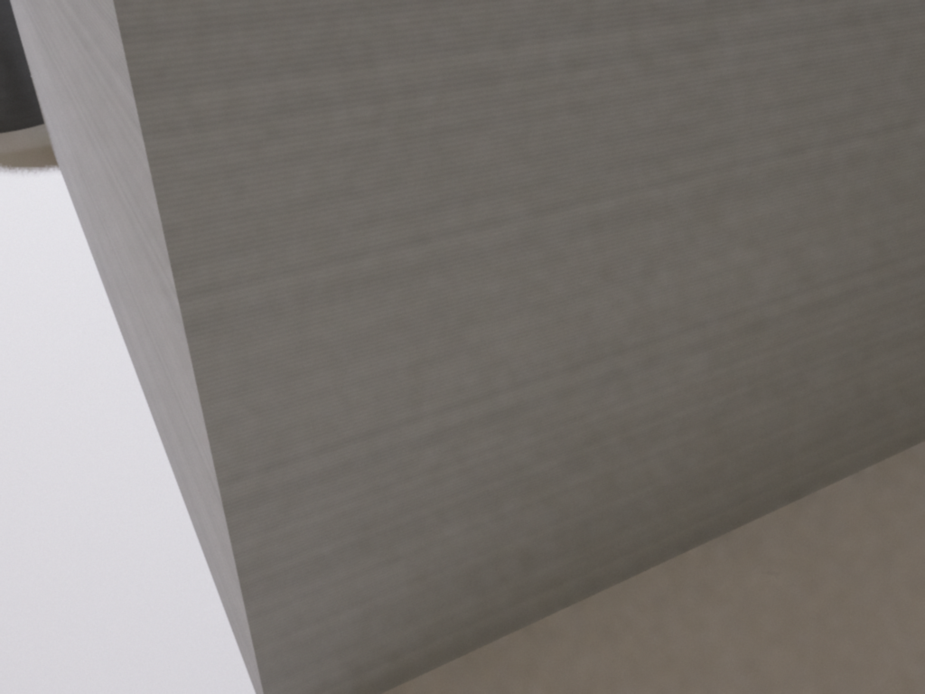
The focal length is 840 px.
Which one is more in the foreground, the point at (851, 204) or the point at (697, 529)?
A. the point at (697, 529)
B. the point at (851, 204)
B
Which one is more in the foreground, the point at (370, 254) or the point at (546, 445)?
A. the point at (370, 254)
B. the point at (546, 445)
A
How far is the point at (636, 233) from me, looking through this camera?
A. 115 millimetres
B. 170 millimetres
A
please estimate depth for the point at (154, 291)
A. 60 millimetres
B. 108 millimetres
B
What's the distance to the point at (296, 497) from the camera position?
A. 196 millimetres
B. 109 millimetres
B
Judging from the image, how far is the point at (154, 291) from the point at (636, 233)?
A. 64 millimetres
B. 287 millimetres
C. 136 millimetres
D. 30 millimetres
A
